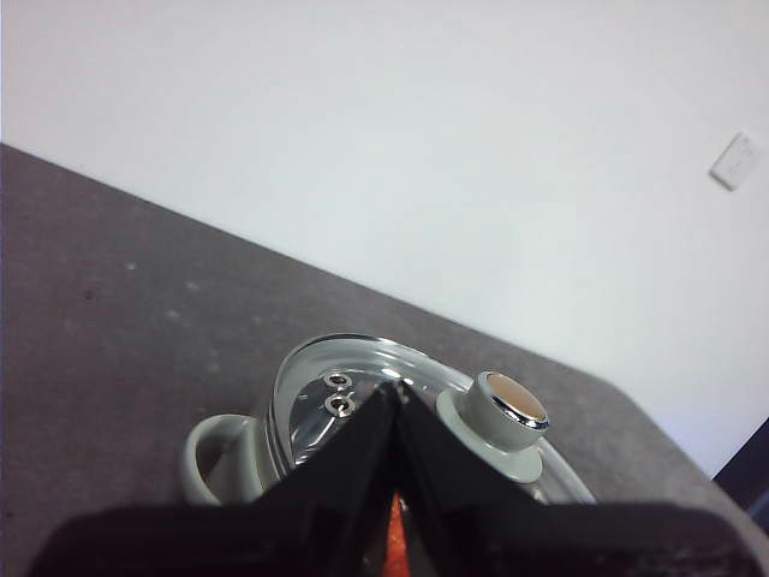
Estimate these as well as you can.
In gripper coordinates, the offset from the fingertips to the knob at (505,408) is 5.9 cm right, 8.8 cm down and 13.3 cm forward.
